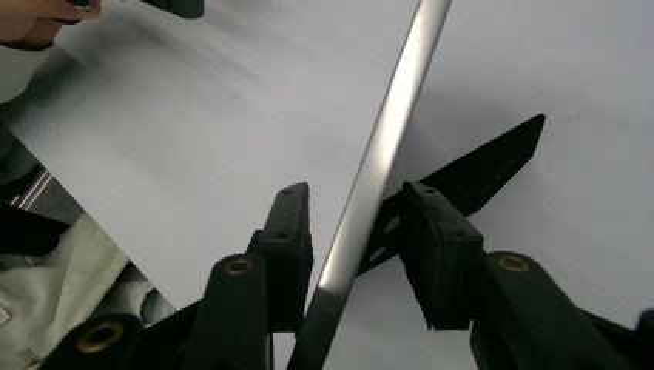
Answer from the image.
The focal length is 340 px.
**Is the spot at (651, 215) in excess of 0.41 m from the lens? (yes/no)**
no

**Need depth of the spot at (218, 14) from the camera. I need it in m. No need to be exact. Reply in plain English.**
Maybe 0.28 m.

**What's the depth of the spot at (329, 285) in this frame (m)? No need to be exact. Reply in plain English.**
About 0.08 m from the camera.

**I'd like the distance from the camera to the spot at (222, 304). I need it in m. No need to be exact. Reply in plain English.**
Depth: 0.06 m.

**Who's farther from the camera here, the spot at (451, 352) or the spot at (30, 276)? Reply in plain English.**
That's the spot at (30, 276).

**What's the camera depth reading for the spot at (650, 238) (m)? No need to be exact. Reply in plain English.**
Looks like 0.17 m.

